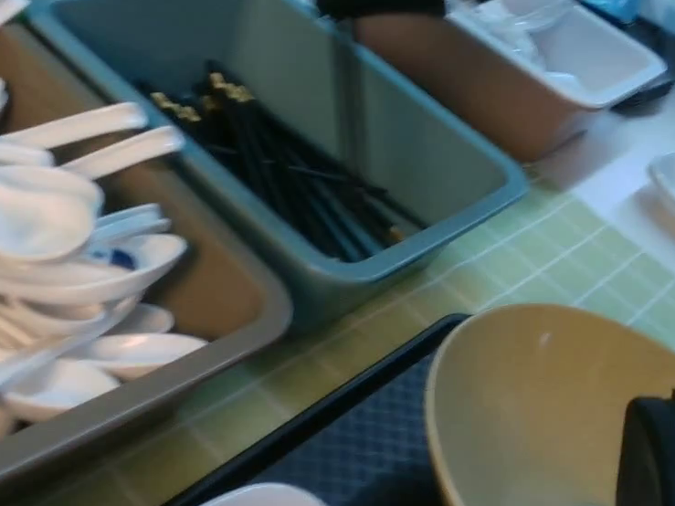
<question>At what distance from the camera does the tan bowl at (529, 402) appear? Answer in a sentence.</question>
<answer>Measured from the camera, the tan bowl at (529, 402) is 50.1 centimeters away.</answer>
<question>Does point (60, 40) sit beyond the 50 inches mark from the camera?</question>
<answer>nope</answer>
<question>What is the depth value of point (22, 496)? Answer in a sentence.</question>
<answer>The camera sees point (22, 496) at a depth of 38.7 centimeters.</answer>
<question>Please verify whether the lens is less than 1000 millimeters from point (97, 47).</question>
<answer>yep</answer>
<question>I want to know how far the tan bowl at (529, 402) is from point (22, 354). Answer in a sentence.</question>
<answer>The actual distance between the tan bowl at (529, 402) and point (22, 354) is close to 29.0 centimeters.</answer>
